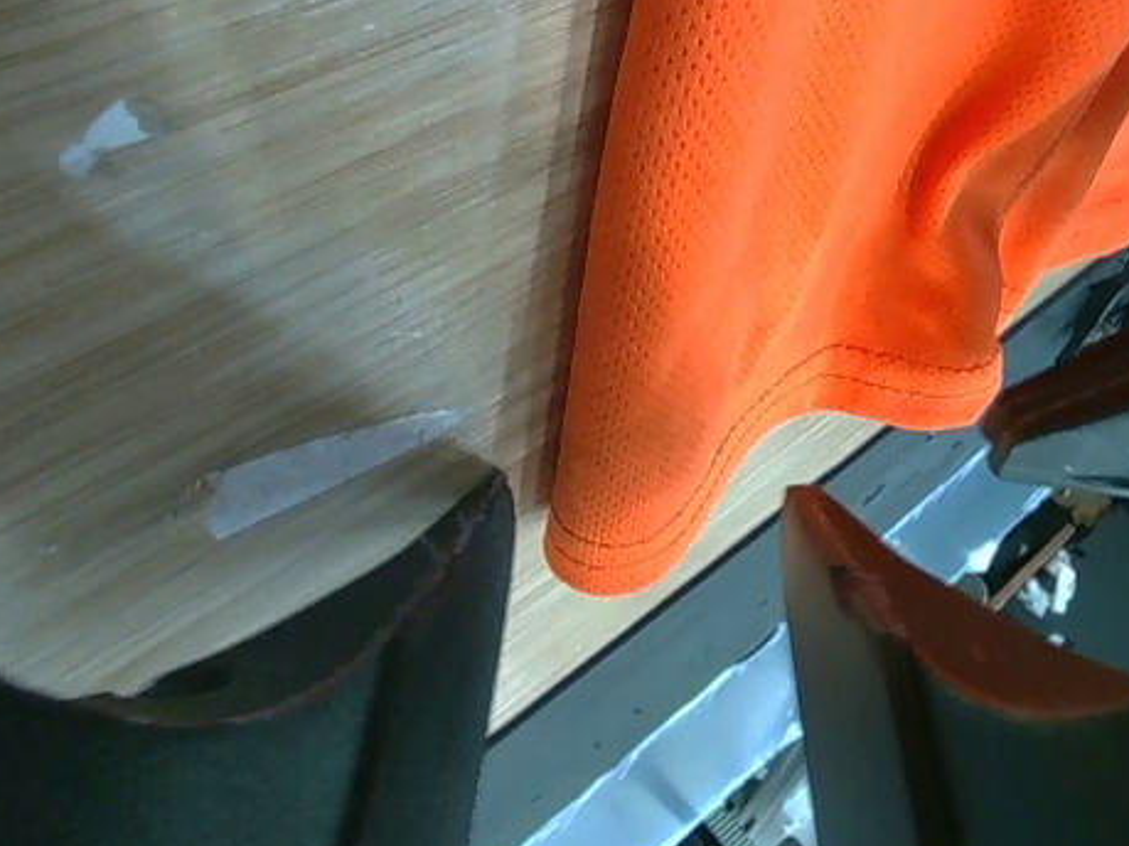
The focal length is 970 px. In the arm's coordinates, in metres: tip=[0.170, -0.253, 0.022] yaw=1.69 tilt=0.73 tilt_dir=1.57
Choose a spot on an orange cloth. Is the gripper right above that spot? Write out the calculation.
Orange cloth: at (945, 15)
Spot straight below the gripper: (649, 490)
Error right in the picture ≈ 0.062 m
Error up in the picture ≈ 0.052 m
Picture right, in the arm's axes = (cos(yaw), sin(yaw)) = (cos(1.69), sin(1.69)) = (-0.119, 0.993)
Picture up, in the arm's axes = (-sin(yaw), cos(yaw)) = (-0.993, -0.119)
Move = error right × picture right + error up × picture up = 0.062 × (-0.119, 0.993) + 0.052 × (-0.993, -0.119) = (-0.059, 0.055) m
Goal = tip + move = (0.170, -0.253) + (-0.059, 0.055) = (0.111, -0.198) m
Distance to move = √((-0.059)² + 0.055²) = 0.081 m
Lined up (within 0.02 m)? 0.081 ≥ 0.02, so no
